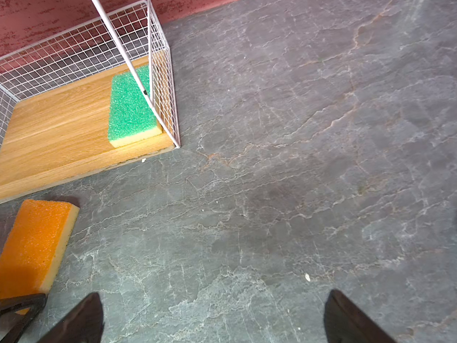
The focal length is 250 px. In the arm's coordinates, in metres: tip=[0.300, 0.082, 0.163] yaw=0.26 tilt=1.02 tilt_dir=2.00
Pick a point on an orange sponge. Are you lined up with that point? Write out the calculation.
Orange sponge: pixel (32, 246)
Spot straight below the gripper: (252, 315)
Gap right in the image ≈ -0.243 m
Gap up in the image ≈ 0.068 m
Image right, in the arm's axes = (cos(yaw), sin(yaw)) = (cos(0.26), sin(0.26)) = (0.966, 0.257)
Image up, in the arm's axes = (-sin(yaw), cos(yaw)) = (-0.257, 0.966)
Move = gap right × image right + gap up × image up = -0.243 × (0.966, 0.257) + 0.068 × (-0.257, 0.966) = (-0.252, 0.003) m
Target = tip + move = (0.300, 0.082) + (-0.252, 0.003) = (0.048, 0.085) m
Distance to move = √((-0.252)² + 0.003²) = 0.252 m
Lined up (within 0.02 m)? 0.252 ≥ 0.02, so no
